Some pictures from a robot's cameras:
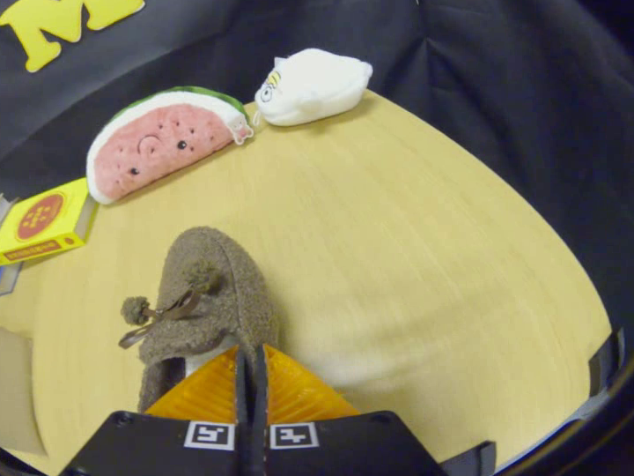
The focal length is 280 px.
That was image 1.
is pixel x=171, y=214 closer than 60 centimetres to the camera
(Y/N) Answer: Y
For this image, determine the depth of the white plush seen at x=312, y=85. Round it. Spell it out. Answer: thirty-seven centimetres
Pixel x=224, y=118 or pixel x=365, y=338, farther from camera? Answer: pixel x=224, y=118
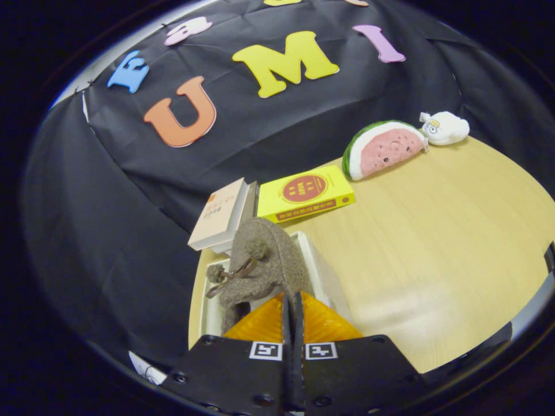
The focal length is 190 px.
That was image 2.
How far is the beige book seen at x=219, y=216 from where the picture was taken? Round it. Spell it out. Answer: fifty-three centimetres
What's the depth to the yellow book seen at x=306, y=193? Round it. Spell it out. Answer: fifty-one centimetres
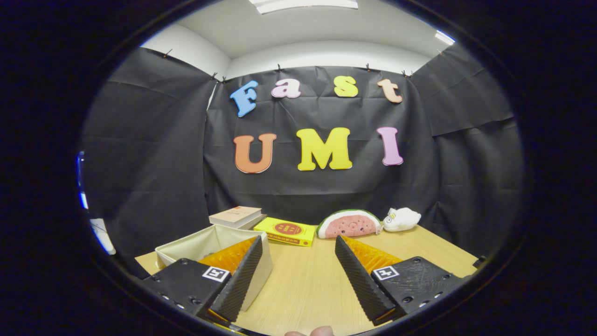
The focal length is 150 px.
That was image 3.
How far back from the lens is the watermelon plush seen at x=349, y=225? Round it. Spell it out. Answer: sixty-one centimetres
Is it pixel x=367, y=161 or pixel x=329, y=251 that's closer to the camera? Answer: pixel x=329, y=251
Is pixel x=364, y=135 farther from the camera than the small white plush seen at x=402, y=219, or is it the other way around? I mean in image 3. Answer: pixel x=364, y=135
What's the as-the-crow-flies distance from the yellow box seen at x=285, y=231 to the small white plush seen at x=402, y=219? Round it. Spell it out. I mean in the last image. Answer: fifty-five centimetres
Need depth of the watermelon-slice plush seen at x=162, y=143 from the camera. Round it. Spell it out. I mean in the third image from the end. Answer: thirty-seven centimetres
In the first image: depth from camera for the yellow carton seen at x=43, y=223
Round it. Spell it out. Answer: thirty-three centimetres
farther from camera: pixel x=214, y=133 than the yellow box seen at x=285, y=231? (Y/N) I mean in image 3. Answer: Y
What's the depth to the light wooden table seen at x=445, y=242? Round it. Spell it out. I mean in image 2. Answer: twenty-five centimetres
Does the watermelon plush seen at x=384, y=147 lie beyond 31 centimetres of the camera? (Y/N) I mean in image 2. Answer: Y
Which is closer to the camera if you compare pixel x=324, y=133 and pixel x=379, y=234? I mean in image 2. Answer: pixel x=379, y=234
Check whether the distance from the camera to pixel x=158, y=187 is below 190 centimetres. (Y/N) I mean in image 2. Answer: Y
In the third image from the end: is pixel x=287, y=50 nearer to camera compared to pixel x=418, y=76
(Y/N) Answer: Y
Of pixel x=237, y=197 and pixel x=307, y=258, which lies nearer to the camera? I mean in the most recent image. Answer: pixel x=307, y=258
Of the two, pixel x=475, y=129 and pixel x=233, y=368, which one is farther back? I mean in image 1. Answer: pixel x=475, y=129
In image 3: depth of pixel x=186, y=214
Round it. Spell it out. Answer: eighty-one centimetres
